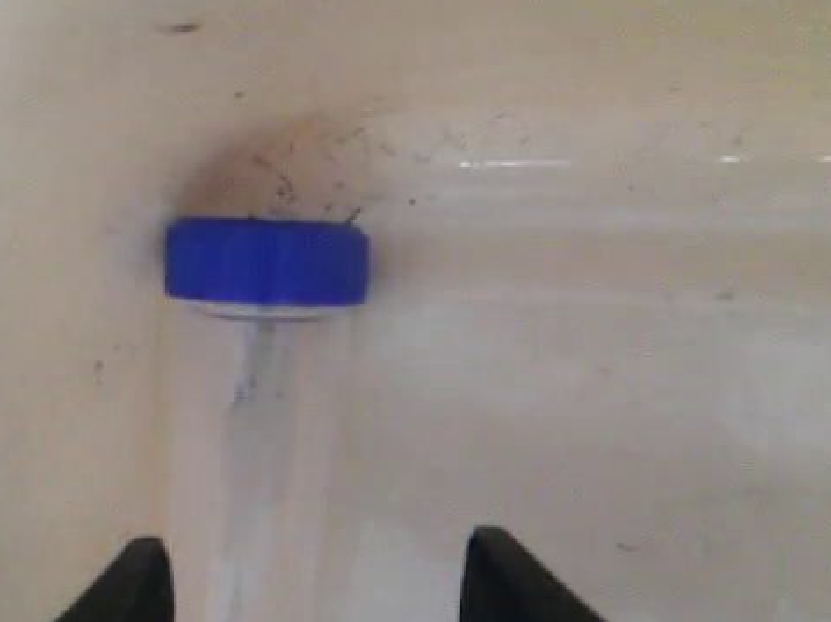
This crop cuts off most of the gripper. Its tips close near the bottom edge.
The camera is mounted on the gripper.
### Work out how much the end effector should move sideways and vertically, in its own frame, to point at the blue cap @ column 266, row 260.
left 0.7 centimetres, up 4.1 centimetres

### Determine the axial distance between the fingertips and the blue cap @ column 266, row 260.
2.6 centimetres

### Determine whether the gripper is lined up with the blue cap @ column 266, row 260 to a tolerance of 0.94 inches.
no

